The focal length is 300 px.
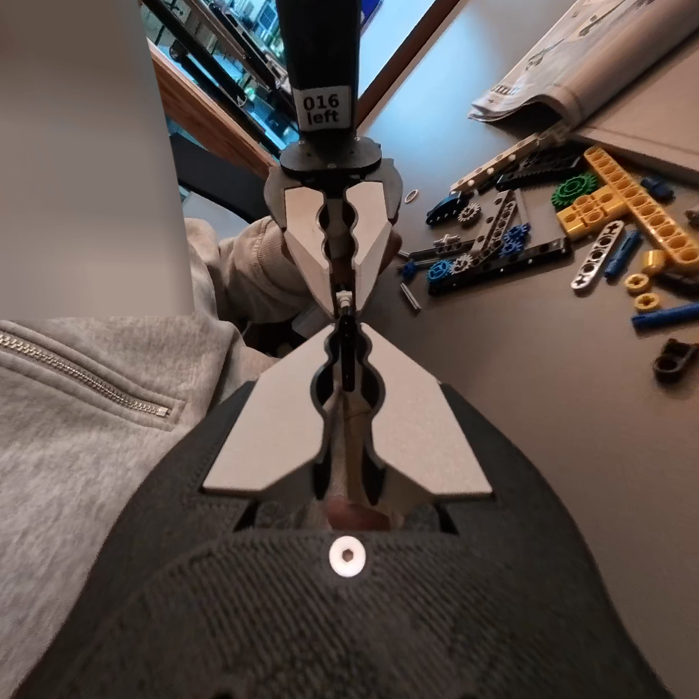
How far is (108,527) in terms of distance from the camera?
158 millimetres

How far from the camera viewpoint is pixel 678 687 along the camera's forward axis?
0.258 feet

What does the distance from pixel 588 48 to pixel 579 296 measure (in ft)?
0.554

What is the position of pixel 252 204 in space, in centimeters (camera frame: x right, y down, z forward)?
(-36.7, -55.1, 113.3)

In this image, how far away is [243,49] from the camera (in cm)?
124.5

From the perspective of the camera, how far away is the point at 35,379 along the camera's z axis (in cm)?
17.7

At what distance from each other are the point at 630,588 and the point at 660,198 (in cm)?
16.3

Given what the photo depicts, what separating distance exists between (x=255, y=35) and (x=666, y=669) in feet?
20.115

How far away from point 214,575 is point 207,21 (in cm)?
214.2

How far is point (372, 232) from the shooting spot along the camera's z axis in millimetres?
170

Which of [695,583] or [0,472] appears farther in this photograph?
[0,472]

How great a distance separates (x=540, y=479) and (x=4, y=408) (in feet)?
0.834

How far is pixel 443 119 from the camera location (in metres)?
0.359

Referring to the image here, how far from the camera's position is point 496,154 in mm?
251

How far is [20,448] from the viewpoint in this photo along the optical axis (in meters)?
0.163

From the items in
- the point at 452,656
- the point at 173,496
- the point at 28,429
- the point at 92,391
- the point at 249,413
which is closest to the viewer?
the point at 452,656

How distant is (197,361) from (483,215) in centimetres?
25.8

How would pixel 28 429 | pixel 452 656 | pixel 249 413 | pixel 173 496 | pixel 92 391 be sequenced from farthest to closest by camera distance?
pixel 92 391
pixel 28 429
pixel 249 413
pixel 173 496
pixel 452 656

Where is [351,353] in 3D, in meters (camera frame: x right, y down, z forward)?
(0.001, 0.002, 0.145)

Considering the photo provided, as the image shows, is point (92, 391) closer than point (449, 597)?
No

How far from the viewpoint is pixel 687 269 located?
0.384 ft

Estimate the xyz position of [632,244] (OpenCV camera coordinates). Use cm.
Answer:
(13.0, -4.8, 13.6)

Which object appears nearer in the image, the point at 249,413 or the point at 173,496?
the point at 173,496
